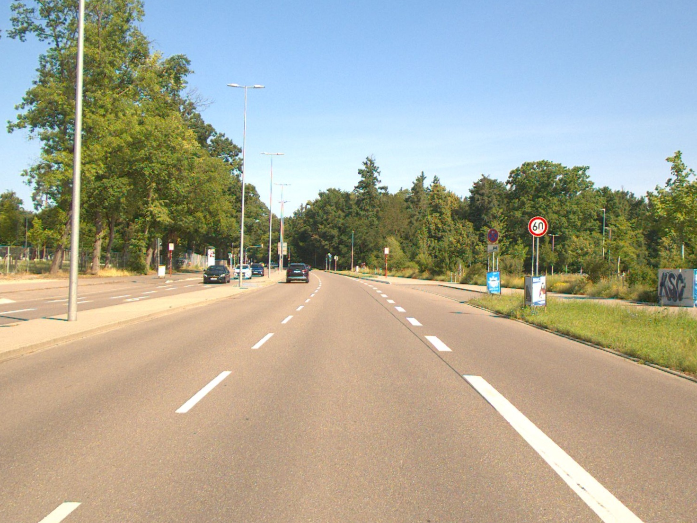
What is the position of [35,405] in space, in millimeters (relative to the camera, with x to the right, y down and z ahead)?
(-3323, 1465, 8287)

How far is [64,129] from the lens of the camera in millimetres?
58547

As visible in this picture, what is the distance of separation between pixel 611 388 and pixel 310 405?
420 centimetres

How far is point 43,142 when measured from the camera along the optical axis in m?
56.2

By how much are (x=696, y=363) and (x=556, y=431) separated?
18.9 ft

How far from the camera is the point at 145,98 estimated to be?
70518 mm

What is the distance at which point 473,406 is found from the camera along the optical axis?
8.40 metres

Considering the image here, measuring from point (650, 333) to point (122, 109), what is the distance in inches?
2091

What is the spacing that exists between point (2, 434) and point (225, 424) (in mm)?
1979

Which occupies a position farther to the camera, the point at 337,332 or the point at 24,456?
the point at 337,332

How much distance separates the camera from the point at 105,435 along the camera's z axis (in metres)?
6.96

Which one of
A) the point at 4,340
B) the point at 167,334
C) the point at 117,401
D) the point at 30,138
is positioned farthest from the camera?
the point at 30,138

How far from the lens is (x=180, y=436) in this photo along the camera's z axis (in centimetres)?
685

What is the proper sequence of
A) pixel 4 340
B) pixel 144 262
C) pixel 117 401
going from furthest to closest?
pixel 144 262, pixel 4 340, pixel 117 401

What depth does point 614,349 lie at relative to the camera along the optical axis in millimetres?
14811

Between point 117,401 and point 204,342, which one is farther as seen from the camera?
point 204,342

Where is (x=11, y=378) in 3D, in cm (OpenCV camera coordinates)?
(-443, 147, 1027)

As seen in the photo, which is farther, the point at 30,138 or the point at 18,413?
the point at 30,138

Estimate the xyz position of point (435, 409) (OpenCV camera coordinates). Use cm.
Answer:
(93, 152, 818)

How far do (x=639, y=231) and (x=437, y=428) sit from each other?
3686 cm

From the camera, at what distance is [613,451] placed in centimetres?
652

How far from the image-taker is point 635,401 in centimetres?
907

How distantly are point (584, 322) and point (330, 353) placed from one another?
7.67 meters
